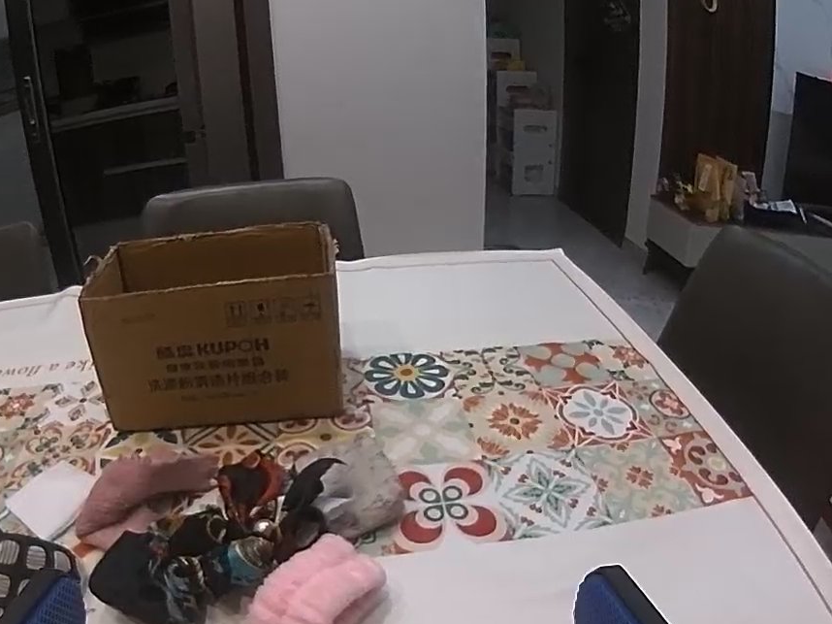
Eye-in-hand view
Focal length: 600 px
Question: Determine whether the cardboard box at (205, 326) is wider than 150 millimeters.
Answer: Yes

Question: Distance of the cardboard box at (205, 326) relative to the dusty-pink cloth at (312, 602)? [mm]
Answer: 266

